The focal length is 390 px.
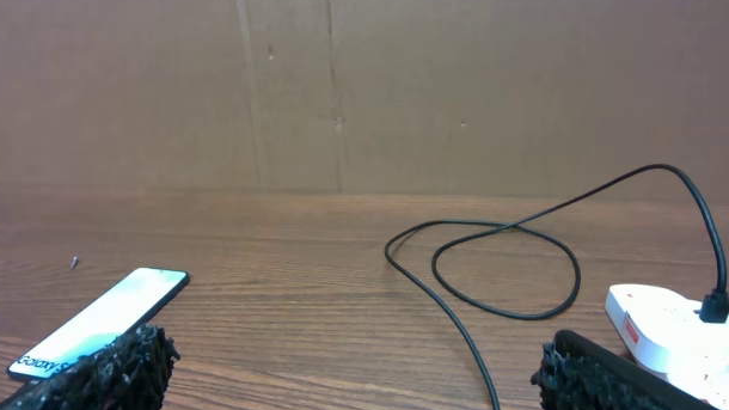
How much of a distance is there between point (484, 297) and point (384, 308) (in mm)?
103

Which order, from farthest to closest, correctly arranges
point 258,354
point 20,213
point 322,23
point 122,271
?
point 20,213
point 322,23
point 122,271
point 258,354

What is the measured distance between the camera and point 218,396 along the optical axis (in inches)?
11.87

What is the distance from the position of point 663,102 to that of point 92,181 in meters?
0.964

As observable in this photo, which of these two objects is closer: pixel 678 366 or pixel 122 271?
pixel 678 366

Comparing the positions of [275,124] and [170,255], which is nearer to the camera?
[170,255]

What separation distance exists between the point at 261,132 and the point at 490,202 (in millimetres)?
384

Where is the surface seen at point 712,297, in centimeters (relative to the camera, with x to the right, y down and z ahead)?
(23.6, 6.2, 26.1)

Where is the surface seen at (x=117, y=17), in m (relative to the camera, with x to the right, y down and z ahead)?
(-0.393, -0.299, 0.609)

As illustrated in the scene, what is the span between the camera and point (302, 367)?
0.324 metres

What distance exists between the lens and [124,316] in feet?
1.248

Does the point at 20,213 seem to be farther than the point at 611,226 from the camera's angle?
Yes

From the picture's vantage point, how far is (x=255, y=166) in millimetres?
668

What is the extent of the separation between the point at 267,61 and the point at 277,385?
0.470 meters

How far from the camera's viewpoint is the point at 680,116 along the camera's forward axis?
1.693 feet

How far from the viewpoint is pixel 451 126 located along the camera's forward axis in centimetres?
57.9

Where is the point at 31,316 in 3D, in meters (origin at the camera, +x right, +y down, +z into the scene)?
(-0.353, 0.118, 0.404)

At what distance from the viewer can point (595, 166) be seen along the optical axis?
563 millimetres

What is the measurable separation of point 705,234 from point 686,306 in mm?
211

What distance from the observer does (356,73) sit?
0.575 metres

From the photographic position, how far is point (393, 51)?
0.553 metres

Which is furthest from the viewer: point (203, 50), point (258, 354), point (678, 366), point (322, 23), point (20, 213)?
point (20, 213)

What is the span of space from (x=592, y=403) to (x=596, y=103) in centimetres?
55.6
